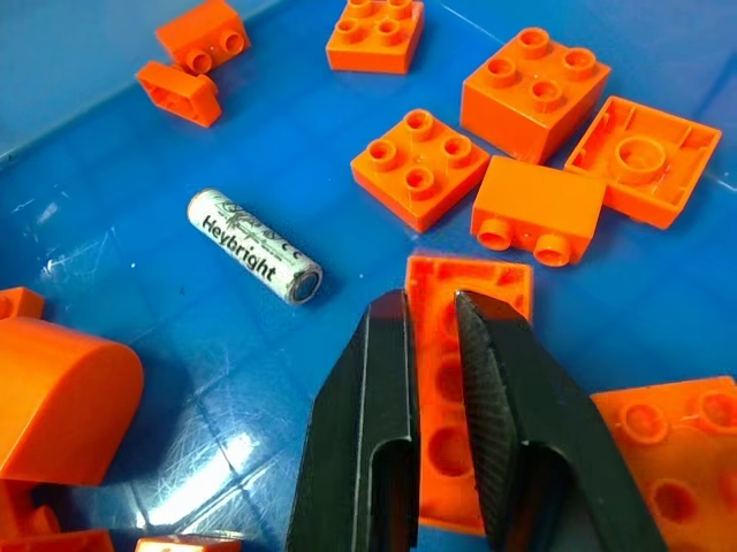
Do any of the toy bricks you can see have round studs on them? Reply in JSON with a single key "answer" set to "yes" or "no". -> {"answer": "yes"}
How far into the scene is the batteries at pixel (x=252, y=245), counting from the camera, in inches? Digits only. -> 5.2
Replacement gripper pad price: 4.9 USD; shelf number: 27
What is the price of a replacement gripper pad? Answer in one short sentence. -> A replacement gripper pad costs 4.9 USD.
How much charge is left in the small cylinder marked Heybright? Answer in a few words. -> Can't tell from a photo.
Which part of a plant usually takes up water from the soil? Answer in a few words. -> The roots
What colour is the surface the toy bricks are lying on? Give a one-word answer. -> Blue
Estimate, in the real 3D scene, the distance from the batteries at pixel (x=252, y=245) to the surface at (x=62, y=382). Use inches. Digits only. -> 2.3
